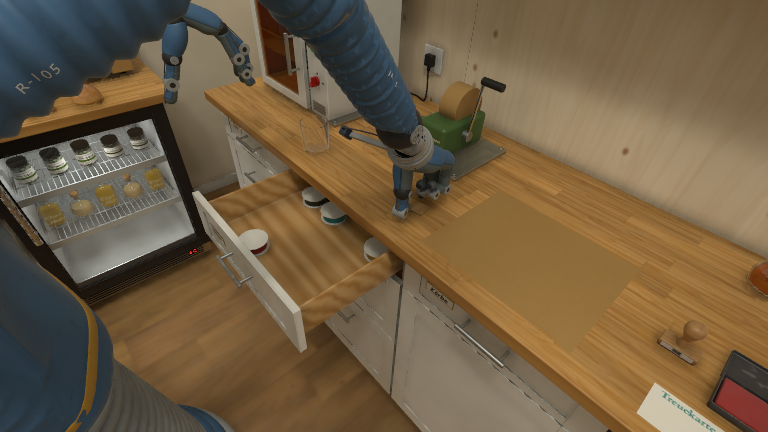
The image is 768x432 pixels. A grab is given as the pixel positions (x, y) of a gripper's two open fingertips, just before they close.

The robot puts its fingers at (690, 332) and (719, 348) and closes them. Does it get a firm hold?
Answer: No

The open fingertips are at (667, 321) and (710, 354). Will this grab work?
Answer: Yes

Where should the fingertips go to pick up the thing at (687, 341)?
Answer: [[669, 322], [711, 349]]

